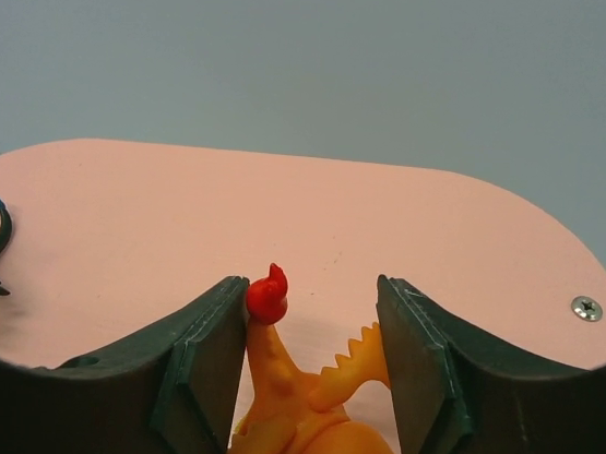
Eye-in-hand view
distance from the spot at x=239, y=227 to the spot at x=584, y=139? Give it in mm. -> 353mm
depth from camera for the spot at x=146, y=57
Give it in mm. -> 467mm
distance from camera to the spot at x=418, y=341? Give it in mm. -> 86mm
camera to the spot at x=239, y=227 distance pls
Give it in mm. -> 235mm
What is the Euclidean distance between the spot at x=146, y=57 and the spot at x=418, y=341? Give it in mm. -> 475mm
